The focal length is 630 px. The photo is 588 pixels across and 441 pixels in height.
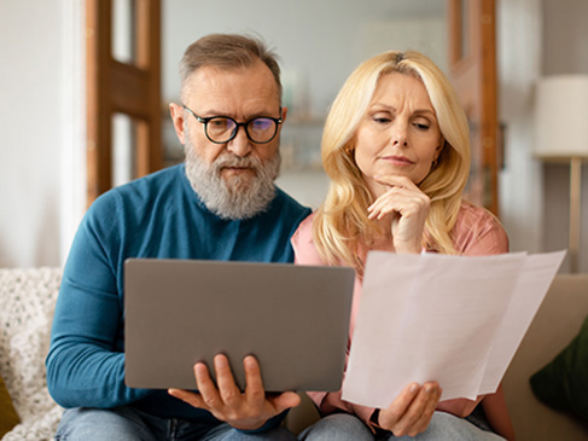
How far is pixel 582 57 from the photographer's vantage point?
145 inches

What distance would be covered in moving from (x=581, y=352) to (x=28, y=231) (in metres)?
2.70

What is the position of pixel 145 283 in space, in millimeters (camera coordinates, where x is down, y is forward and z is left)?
(86, 874, 203)

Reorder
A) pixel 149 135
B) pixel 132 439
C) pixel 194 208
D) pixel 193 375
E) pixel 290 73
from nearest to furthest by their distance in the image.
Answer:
1. pixel 193 375
2. pixel 132 439
3. pixel 194 208
4. pixel 149 135
5. pixel 290 73

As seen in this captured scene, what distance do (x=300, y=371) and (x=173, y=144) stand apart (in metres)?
4.24

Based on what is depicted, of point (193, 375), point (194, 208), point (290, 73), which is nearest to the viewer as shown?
point (193, 375)

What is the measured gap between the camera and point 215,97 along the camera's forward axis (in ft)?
4.21

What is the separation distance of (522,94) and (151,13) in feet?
6.45

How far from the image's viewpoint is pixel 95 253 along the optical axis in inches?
49.4

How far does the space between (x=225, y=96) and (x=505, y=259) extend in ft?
2.21

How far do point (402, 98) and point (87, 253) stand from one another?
69 centimetres

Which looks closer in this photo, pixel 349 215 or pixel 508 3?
pixel 349 215

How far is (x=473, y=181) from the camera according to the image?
2884 millimetres

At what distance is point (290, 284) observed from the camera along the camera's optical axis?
2.83ft

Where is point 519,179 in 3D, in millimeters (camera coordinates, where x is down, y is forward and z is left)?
(-225, 3441, -1238)

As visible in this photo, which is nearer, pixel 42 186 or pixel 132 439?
pixel 132 439

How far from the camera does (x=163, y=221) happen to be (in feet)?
4.34

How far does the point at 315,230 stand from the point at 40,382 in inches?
31.6

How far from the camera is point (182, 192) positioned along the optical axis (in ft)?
4.48

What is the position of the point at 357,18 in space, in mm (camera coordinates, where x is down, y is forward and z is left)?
(-1584, 4971, -503)

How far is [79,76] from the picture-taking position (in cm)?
319

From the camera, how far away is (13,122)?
324cm

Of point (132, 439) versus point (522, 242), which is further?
point (522, 242)
